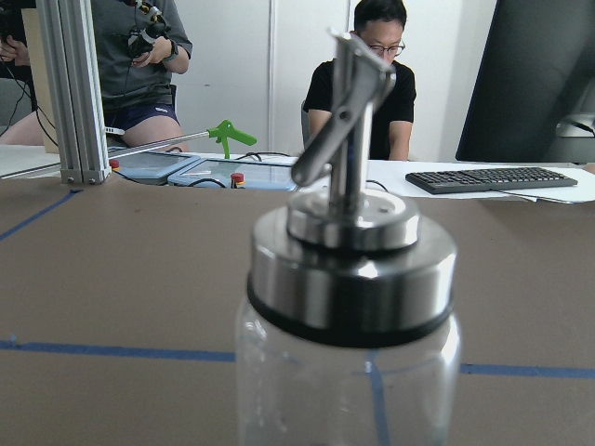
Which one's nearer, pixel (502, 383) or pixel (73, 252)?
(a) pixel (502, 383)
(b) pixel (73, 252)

a

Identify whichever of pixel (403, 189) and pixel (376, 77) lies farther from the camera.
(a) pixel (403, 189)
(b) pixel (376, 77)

a

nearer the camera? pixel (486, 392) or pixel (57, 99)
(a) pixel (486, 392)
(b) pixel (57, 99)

a

